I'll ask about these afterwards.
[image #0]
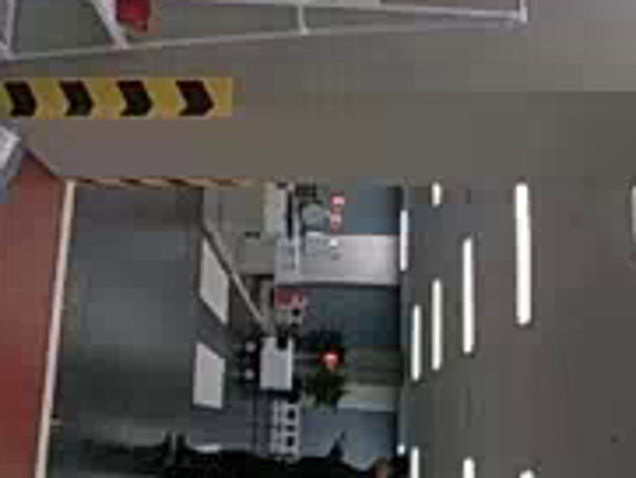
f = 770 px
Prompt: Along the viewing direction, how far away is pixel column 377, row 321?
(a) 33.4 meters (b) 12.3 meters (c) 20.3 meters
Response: b

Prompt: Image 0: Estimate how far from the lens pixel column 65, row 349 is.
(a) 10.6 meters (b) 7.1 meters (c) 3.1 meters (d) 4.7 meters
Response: c

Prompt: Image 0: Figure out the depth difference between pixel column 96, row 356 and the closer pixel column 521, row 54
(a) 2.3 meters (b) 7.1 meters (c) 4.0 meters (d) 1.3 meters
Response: d

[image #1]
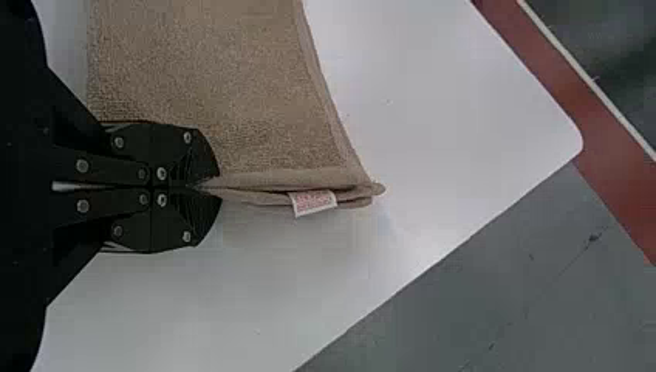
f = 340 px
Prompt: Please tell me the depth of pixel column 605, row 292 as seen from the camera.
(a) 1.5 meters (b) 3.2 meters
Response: a

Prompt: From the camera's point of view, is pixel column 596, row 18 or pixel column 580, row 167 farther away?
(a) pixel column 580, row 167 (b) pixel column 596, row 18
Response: b

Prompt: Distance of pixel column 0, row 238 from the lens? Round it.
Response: 0.1 meters

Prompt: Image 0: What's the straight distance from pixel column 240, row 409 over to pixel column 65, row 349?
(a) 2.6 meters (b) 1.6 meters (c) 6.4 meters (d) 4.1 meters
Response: c

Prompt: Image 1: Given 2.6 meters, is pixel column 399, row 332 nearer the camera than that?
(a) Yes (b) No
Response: a

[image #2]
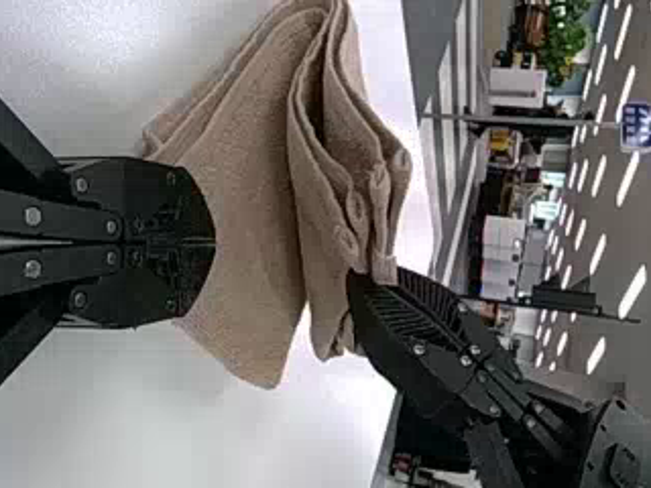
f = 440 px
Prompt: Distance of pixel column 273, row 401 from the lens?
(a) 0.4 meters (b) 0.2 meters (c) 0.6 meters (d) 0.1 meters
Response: a

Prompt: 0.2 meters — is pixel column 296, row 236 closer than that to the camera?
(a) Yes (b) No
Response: b

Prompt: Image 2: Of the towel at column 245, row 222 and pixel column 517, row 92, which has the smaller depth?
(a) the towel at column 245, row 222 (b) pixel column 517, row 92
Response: a

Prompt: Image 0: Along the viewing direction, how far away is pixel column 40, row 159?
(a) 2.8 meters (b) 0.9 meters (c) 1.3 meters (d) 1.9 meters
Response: a

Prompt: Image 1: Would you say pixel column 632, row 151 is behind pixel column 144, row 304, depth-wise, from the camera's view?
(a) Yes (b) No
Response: a

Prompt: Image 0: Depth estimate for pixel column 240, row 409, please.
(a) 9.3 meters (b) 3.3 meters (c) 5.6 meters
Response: a

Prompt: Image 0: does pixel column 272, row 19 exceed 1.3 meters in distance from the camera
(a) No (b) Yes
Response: b

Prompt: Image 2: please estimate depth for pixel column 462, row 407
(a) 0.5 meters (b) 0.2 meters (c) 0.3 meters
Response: b

